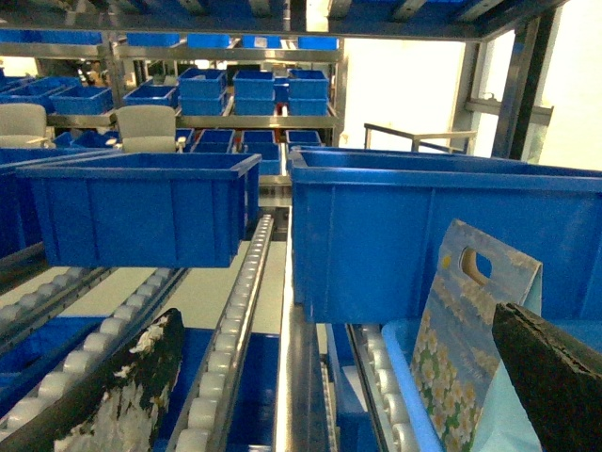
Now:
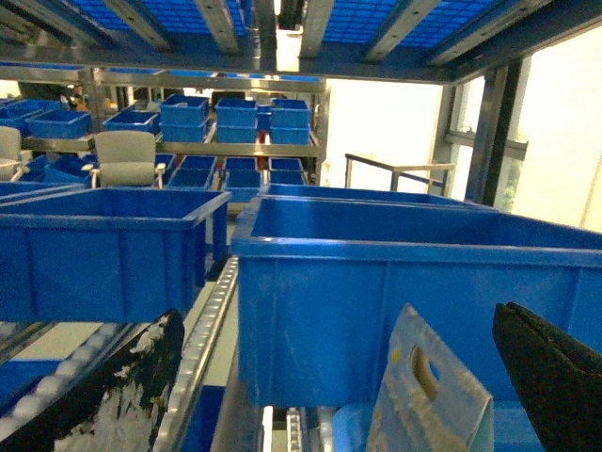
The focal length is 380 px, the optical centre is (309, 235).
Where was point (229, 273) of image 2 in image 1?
[263, 230]
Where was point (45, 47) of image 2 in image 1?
[83, 14]
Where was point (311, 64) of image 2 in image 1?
[340, 24]
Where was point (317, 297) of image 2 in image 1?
[369, 221]
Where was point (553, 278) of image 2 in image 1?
[584, 205]
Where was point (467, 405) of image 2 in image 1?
[518, 276]
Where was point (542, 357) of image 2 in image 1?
on the gripper
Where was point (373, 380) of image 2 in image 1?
[417, 300]
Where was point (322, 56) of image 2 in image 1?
[351, 15]
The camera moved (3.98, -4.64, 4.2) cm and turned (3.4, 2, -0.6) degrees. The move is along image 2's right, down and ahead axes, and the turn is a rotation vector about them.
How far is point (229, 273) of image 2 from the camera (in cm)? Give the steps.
Match in image 1: (263, 230)
Lens distortion: small
Without the rotation = (263, 230) rotated by (-3.4, -2, 0.6) degrees = (249, 252)
Shift in y = 252 − 273 = -21 px
Pixels from centre = 252 − 235 = 17 px
Depth = (focal length × move down − pixels from centre × move ahead) / shift = (380 × (-4.64) − 17 × 4.2) / (-21) = (-1763.2 − 71.4) / (-21) = -1834.6 / (-21) = 87.4 cm
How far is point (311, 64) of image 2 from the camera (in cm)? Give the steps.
Match in image 1: (340, 24)
Lens distortion: small
Without the rotation = (340, 24) rotated by (-3.4, -2, 0.6) degrees = (328, 53)
Shift in x = 328 − 311 = 17 px
Pixels from centre = 328 − 309 = 19 px
Depth = (focal length × move right − pixels from centre × move ahead) / shift = (380 × 3.98 − 19 × 4.2) / 17 = (1512.4 − 79.8) / 17 = 1432.6 / 17 = 84.3 cm
